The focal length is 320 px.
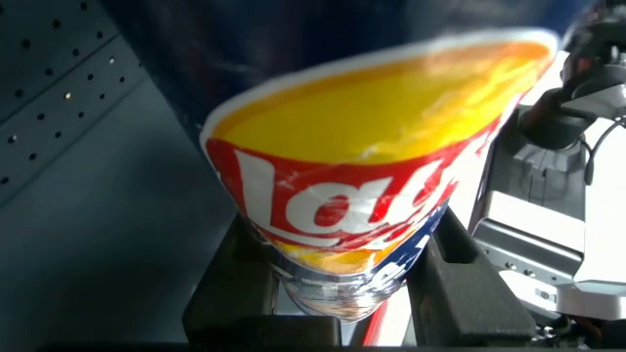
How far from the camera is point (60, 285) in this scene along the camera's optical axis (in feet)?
0.794

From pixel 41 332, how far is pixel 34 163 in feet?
0.433

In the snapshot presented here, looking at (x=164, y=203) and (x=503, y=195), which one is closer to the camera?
(x=164, y=203)

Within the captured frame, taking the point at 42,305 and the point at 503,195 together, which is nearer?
the point at 42,305

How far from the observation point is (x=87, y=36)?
0.249 m

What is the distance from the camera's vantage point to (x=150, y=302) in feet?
0.819

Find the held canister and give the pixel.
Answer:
(372,147)

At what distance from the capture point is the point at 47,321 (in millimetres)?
231

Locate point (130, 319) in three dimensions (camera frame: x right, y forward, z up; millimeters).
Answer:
(-139, 243, -108)

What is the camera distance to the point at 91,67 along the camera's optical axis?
0.872ft

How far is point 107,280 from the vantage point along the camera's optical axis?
9.85 inches

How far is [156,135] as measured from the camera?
310 millimetres

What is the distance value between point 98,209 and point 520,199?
0.455 metres

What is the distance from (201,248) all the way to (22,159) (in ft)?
0.502

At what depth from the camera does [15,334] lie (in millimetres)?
224

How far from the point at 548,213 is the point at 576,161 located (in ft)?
0.329

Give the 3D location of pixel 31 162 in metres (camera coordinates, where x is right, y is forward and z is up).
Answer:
(-0.228, 0.258, 0.013)
